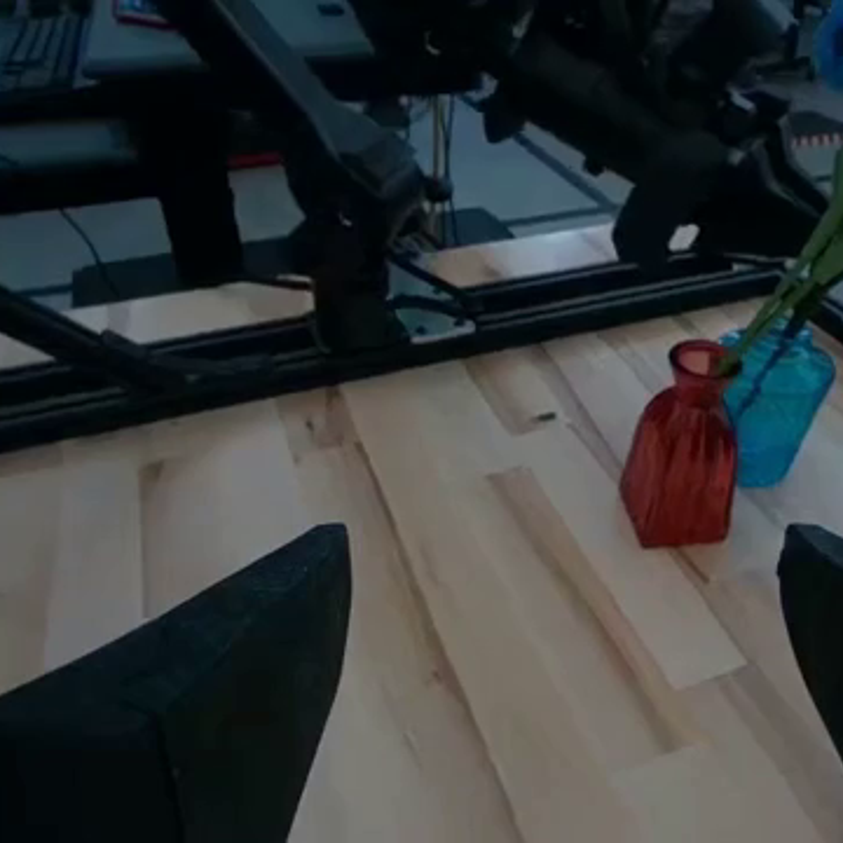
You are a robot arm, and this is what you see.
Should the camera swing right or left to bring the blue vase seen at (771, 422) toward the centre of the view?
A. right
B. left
A
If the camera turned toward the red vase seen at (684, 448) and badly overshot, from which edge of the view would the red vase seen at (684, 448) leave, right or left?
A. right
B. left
B
